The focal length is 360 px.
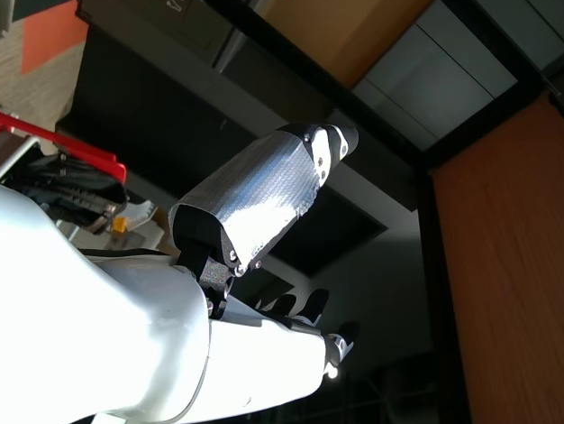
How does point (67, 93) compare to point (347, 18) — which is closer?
point (347, 18)

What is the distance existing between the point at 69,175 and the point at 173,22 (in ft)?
4.067

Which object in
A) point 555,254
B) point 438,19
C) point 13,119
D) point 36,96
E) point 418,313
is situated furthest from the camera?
point 418,313

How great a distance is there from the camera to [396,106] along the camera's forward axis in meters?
2.164

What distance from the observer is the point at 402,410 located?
11.524ft

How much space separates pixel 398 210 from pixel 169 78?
5.914 feet

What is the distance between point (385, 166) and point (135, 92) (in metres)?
1.885

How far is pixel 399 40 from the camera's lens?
1.921 m

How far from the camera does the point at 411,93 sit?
2.084 meters

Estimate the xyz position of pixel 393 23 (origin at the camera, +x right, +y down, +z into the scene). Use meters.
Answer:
(0.629, -1.063, 1.987)

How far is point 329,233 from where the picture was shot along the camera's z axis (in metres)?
2.881

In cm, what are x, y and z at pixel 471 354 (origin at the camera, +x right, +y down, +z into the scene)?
(26.6, 19.9, 48.9)

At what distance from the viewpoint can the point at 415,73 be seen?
79.00 inches

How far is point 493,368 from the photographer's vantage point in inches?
17.83

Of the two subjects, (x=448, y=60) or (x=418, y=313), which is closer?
(x=448, y=60)

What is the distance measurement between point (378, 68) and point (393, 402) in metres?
3.305

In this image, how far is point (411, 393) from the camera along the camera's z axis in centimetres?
351.6

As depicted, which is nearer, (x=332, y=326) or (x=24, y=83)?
(x=24, y=83)

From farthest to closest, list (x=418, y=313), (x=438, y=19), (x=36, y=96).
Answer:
(x=418, y=313)
(x=36, y=96)
(x=438, y=19)

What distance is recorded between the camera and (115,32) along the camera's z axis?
7.232ft

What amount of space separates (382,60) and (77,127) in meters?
2.480

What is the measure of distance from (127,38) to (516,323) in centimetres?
249.4

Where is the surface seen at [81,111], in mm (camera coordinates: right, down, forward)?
(-1658, -832, 2919)
